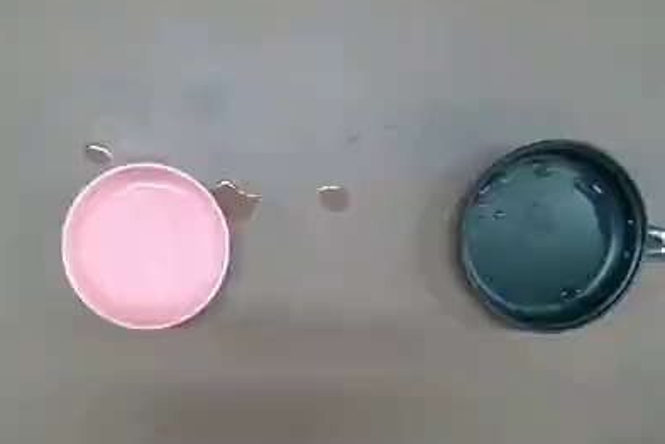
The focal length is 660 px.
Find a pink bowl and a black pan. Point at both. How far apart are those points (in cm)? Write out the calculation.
Pink bowl: at (142, 227), depth ≈ 56.0 cm
Black pan: at (557, 234), depth ≈ 57.5 cm
Difference across the image ≈ 36.3 cm
Depth difference = 57.5 - 56.0 = 1.5 cm
Straight-line distance = √(difference across the image² + depth difference²) = √(36.3² + 1.5²) = 36.3 cm
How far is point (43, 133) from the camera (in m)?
0.57
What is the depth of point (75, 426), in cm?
60.1
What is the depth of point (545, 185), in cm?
57.0
